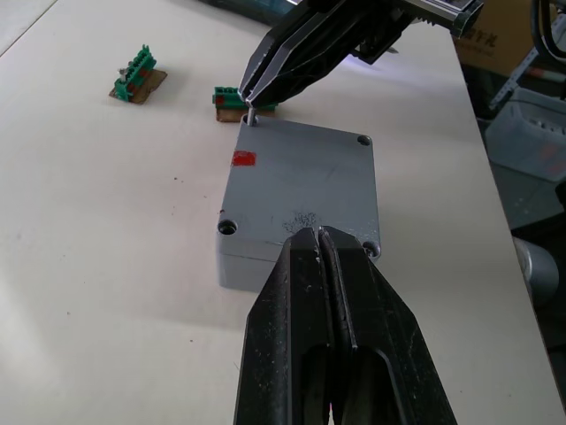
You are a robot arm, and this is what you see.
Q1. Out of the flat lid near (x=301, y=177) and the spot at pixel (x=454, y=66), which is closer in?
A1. That's the flat lid near (x=301, y=177).

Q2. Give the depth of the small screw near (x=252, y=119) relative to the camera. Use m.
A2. That's 0.176 m.

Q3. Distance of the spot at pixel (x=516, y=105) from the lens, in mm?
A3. It's about 1166 mm away.

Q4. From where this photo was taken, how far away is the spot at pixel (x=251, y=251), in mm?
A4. Depth: 153 mm.

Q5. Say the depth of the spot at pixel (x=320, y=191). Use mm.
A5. It's about 163 mm away.

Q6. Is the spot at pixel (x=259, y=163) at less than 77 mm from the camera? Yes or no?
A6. no

